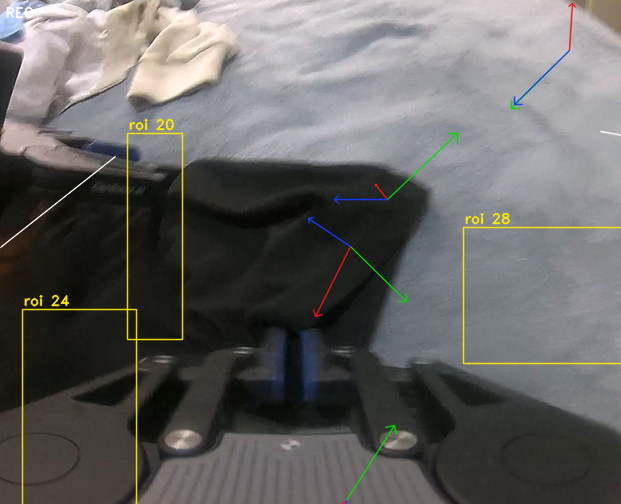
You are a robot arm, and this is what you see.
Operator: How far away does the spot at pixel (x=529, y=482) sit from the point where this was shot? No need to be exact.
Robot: about 43 mm
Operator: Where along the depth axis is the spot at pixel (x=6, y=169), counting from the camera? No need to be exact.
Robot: about 139 mm
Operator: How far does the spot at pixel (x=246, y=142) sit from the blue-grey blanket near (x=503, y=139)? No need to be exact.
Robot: about 171 mm
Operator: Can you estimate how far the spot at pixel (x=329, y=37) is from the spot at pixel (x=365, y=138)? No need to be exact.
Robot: about 213 mm
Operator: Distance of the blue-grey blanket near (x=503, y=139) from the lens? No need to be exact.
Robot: about 199 mm
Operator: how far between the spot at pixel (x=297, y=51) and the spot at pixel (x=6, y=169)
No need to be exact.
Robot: about 297 mm
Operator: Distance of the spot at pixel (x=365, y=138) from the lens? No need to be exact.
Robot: about 220 mm
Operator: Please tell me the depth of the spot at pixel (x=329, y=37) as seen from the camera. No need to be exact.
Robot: about 353 mm
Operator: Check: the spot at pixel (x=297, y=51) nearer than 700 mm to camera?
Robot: yes
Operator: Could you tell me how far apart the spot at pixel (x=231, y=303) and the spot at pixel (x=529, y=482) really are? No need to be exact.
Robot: about 125 mm
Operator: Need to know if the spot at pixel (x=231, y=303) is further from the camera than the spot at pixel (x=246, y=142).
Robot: no
